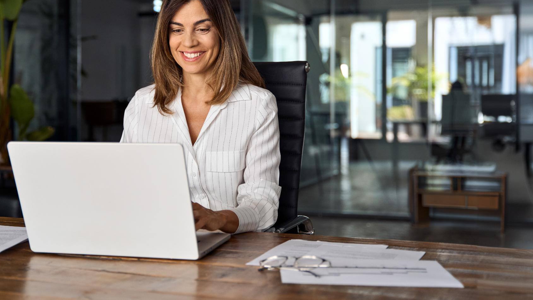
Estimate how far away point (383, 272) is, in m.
0.955
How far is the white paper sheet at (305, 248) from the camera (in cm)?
113.8
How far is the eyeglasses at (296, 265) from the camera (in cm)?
101.9
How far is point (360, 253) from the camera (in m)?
1.084
